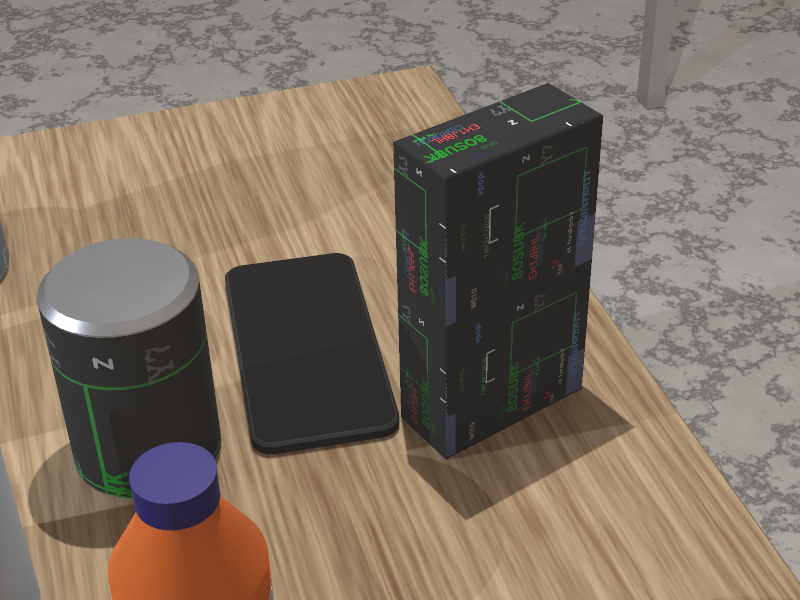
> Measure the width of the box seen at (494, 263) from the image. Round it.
roughly 10 cm
